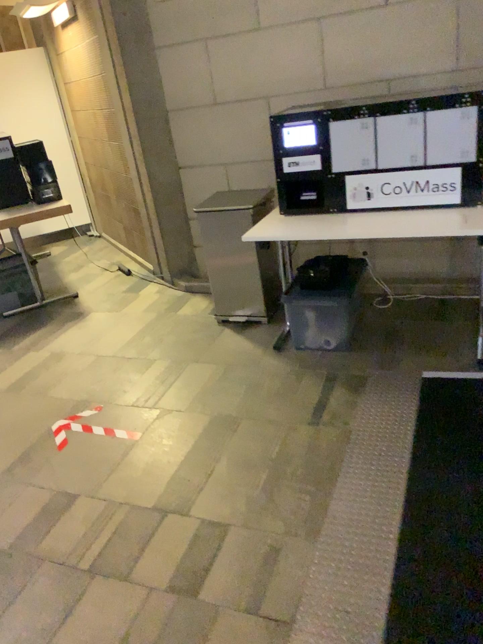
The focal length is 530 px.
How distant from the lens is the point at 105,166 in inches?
192

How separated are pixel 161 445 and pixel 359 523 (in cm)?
97

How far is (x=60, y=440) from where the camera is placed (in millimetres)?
2543

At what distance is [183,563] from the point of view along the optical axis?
1.80 meters

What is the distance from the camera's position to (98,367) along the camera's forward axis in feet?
10.4

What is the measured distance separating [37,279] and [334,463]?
135 inches

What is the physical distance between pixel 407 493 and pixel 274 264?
6.77ft

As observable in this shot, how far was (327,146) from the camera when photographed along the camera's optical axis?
2.68m

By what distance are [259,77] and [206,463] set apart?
2.49 m

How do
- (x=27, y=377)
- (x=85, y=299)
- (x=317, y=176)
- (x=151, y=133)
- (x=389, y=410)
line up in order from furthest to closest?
(x=85, y=299), (x=151, y=133), (x=27, y=377), (x=317, y=176), (x=389, y=410)

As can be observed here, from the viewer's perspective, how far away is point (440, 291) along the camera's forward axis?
3.37 meters

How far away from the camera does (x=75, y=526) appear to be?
2023 mm

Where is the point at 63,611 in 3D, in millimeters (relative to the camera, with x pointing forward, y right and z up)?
(1697, -566, -945)

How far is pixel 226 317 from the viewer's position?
3465 mm

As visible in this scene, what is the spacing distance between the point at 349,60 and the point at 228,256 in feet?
4.57

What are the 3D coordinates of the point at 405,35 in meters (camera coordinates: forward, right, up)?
(3.07, 0.95, 1.61)

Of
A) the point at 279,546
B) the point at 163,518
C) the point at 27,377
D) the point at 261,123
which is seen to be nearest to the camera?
the point at 279,546

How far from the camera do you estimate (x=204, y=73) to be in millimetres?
3588

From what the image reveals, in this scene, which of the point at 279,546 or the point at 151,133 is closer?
the point at 279,546

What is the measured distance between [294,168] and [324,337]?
35.8 inches

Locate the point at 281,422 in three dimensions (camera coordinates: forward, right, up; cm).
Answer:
(243, 19, -49)

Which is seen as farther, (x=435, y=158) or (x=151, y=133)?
(x=151, y=133)

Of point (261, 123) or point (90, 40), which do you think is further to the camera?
point (90, 40)
